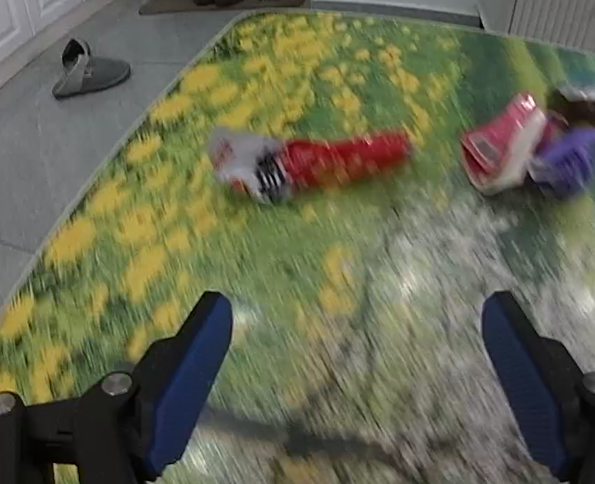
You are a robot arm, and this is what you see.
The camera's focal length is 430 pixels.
the pink packet range from camera (metres) = 0.22
point-to-point distance pixel (377, 118)–pixel (41, 61) (metres) = 1.77
the grey slipper camera range (metres) = 1.22
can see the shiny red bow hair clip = No.
